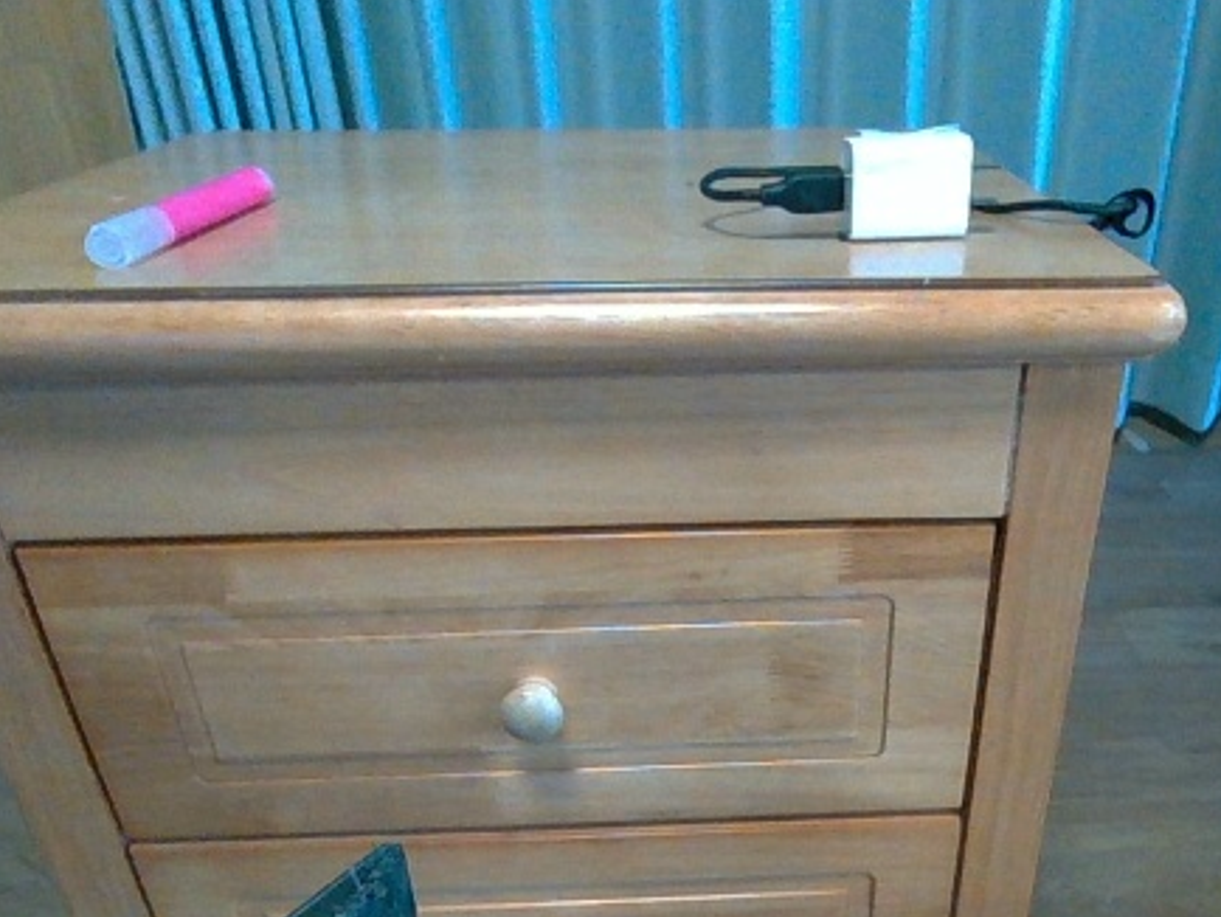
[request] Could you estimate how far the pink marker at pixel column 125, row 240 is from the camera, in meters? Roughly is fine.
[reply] 0.38 meters
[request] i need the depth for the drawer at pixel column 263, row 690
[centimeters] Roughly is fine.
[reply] 45 centimeters
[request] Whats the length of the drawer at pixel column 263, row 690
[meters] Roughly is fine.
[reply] 0.37 meters
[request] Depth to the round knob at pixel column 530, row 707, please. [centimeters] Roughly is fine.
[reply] 45 centimeters
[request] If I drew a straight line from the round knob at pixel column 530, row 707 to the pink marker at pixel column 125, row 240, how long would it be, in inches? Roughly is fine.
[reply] 9 inches
